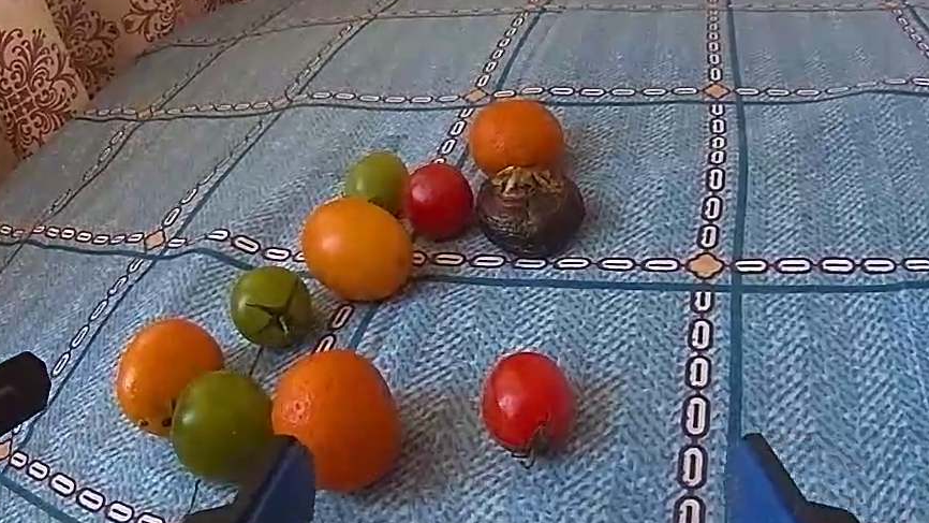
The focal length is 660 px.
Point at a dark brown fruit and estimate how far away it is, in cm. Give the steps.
Location: (530, 213)
Opposite edges: (476, 212), (584, 212)
Apparent size = 584 - 476 = 108 px
Actual size ~ 3.9 cm
Depth = focal length * actual size / apparent size = 660 * 3.9 / 108 = 23.8 cm
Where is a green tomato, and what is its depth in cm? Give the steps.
Location: (267, 300)
Opposite edges: (271, 266), (271, 347)
Apparent size = 347 - 266 = 81 px
Actual size ~ 2.8 cm
Depth = focal length * actual size / apparent size = 660 * 2.8 / 81 = 22.8 cm
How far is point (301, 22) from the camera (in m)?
0.486
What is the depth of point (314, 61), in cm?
41.4
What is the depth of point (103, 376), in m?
0.224
